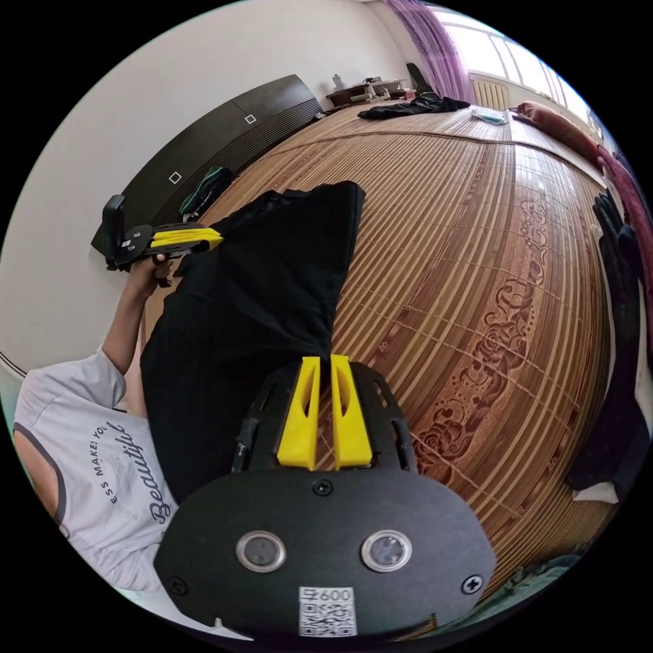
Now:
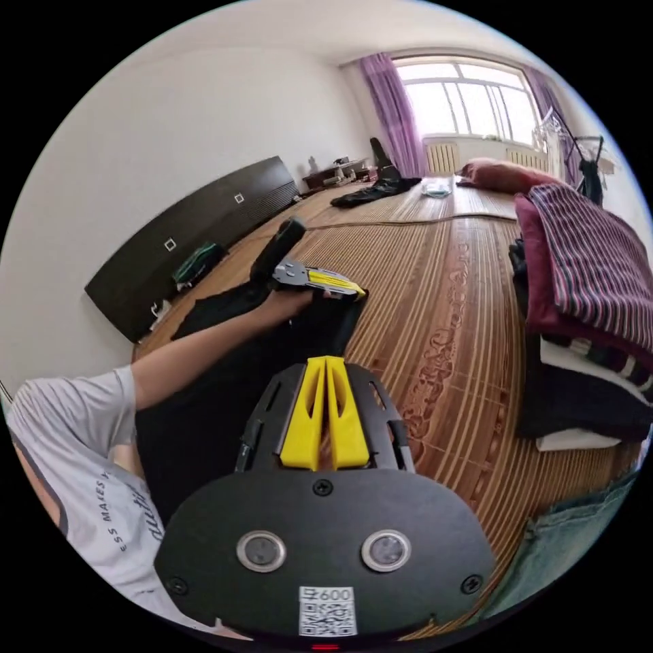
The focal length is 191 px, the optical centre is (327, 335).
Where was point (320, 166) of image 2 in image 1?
[346, 84]
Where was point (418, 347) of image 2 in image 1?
[475, 305]
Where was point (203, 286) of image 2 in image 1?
[209, 213]
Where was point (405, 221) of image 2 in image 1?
[454, 135]
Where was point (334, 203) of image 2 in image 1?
[362, 115]
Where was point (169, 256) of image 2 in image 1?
[176, 187]
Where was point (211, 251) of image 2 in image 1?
[218, 176]
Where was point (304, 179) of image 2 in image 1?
[328, 97]
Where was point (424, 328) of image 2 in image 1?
[488, 271]
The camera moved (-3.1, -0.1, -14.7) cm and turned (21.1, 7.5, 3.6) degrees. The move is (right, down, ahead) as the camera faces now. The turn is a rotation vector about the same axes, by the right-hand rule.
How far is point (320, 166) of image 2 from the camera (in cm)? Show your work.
In image 1: (346, 84)
Lens distortion: too large to triangulate
Depth ~ 243.1 cm
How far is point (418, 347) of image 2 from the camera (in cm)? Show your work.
In image 1: (475, 305)
Lens distortion: too large to triangulate
Depth ~ 35.2 cm
